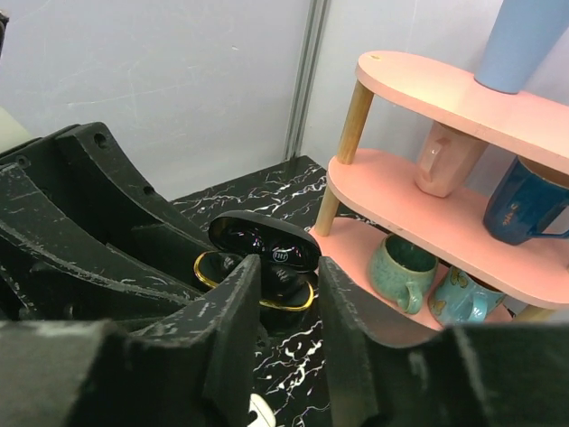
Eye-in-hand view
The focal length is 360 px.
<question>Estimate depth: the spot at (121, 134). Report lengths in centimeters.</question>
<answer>62.8</answer>
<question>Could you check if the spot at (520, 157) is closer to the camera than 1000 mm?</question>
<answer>yes</answer>
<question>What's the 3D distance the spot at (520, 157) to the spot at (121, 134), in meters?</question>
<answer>0.620</answer>
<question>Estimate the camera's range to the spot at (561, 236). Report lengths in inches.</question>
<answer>16.2</answer>
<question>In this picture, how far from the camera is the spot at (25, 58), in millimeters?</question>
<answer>481</answer>
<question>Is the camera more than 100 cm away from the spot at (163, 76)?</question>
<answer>no</answer>
